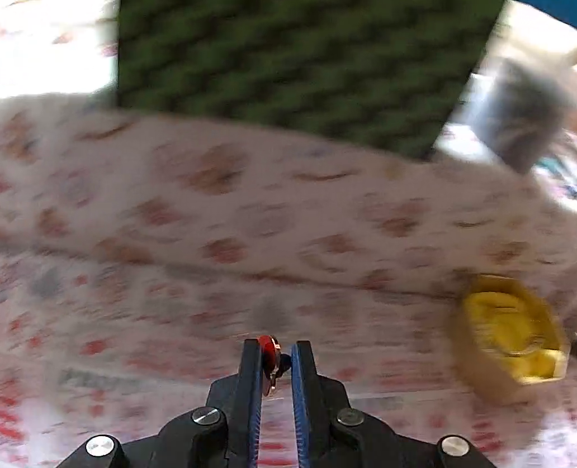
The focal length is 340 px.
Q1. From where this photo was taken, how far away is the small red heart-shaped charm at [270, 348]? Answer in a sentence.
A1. Along the camera's viewing axis, the small red heart-shaped charm at [270, 348] is 12 cm out.

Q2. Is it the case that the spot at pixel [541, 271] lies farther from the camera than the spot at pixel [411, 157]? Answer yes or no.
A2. Yes

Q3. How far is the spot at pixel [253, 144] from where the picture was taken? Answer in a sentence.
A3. Looking through the camera, the spot at pixel [253, 144] is about 19 cm away.

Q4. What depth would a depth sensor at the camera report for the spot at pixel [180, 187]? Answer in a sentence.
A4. Seen from the camera, the spot at pixel [180, 187] lies at a depth of 20 cm.

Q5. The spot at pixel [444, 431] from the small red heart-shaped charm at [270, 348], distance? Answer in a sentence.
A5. The estimated distance from the small red heart-shaped charm at [270, 348] to the spot at pixel [444, 431] is 18 cm.

